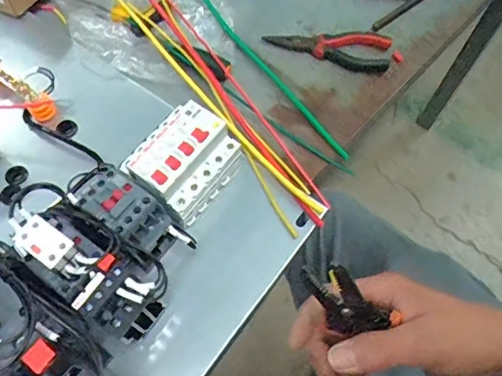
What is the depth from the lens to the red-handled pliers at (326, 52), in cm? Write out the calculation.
Edge pixels: (262, 36), (386, 50)
True span across the view: about 15.2 cm
Span in pixels = sqrt((386 - 262)^2 + (50 - 36)^2) = 125 px
Focal length: about 480 px
Depth = focal length * true span / span in pixels = 480 * 15.2 / 125 = 58.4 cm
